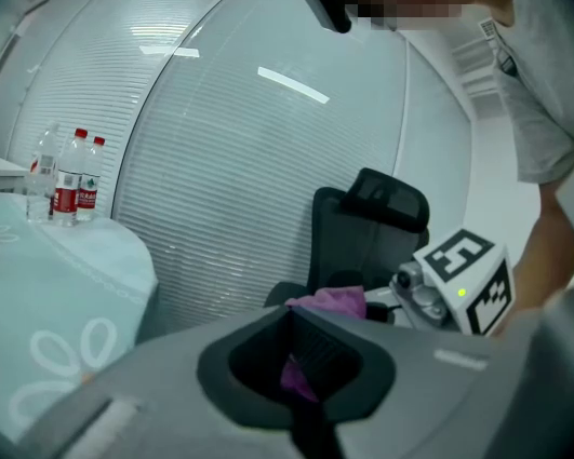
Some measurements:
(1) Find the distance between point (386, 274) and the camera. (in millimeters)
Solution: Roughly 570 mm.
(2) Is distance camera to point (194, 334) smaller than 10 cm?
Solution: Yes.
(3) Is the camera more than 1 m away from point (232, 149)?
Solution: No.
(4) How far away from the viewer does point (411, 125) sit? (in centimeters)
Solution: 71.5 cm from the camera.
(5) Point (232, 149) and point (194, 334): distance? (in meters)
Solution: approx 0.585 m
